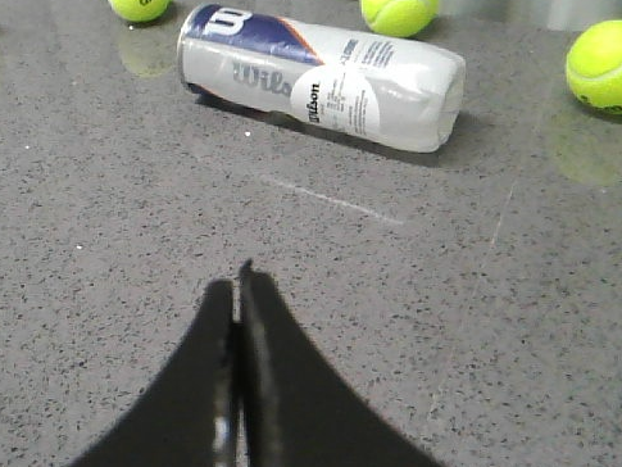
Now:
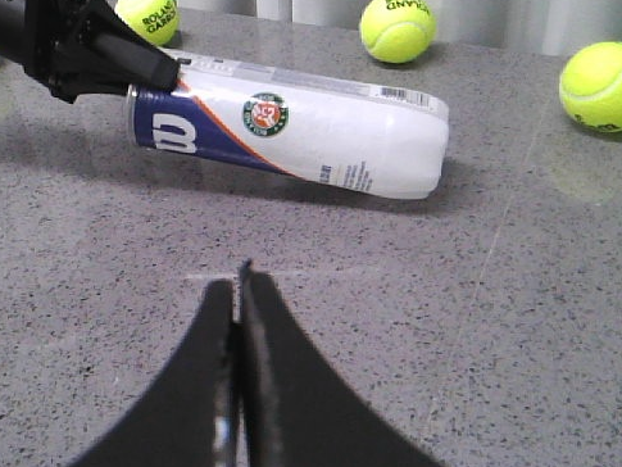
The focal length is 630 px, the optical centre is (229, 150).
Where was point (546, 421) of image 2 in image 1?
[548, 420]
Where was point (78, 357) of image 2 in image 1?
[71, 351]
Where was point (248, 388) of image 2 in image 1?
on the gripper
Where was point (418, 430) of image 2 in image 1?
[418, 429]
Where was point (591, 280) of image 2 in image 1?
[596, 271]
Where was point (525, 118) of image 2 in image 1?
[529, 98]
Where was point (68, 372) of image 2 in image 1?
[60, 367]
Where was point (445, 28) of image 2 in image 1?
[448, 2]
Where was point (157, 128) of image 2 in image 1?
moved
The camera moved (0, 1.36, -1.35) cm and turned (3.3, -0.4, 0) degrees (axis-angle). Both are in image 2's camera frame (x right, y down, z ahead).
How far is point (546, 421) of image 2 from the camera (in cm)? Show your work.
In image 1: (548, 420)
Lens distortion: small
With the camera's turn undone = (548, 420) rotated by (-3.3, 0.4, 0) degrees = (562, 465)
Disparity in y = 465 − 421 = 44 px
Pixels from centre = 465 − 150 = 315 px
Depth = (focal length × move down − pixels from centre × move ahead) / disparity = (630 × 1.36 − 315 × (-1.35)) / 44 = (856.8 − (-425.25)) / 44 = 1282.05 / 44 = 29.1 cm
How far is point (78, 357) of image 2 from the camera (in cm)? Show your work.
In image 1: (71, 351)
Lens distortion: small
With the camera's turn undone = (71, 351) rotated by (-3.3, 0.4, 0) degrees = (72, 391)
Disparity in y = 391 − 357 = 34 px
Pixels from centre = 391 − 150 = 241 px
Depth = (focal length × move down − pixels from centre × move ahead) / disparity = (630 × 1.36 − 241 × (-1.35)) / 34 = (856.8 − (-325.35)) / 34 = 1182.15 / 34 = 34.8 cm
